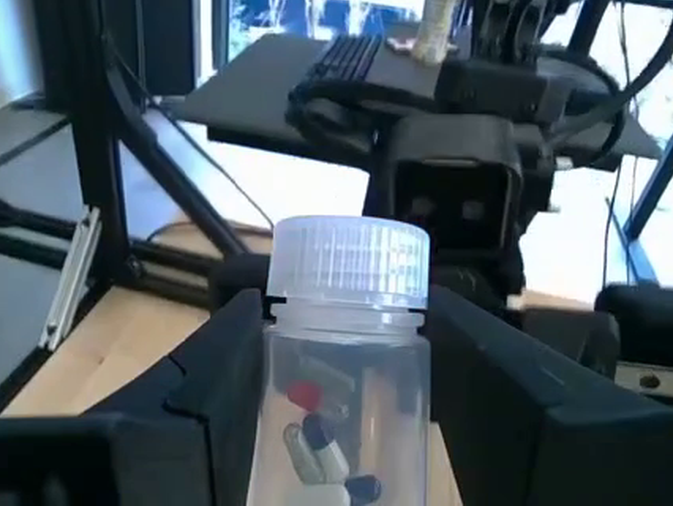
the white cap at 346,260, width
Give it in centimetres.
Around 1.6 centimetres across.
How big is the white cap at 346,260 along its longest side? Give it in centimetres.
Best guess, 3.0 centimetres.
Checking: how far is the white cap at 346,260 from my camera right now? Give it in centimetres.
I'd say 9.3 centimetres.
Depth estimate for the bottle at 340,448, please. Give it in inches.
3.6 inches.
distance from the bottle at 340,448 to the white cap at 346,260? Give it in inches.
Straight line: 1.3 inches.
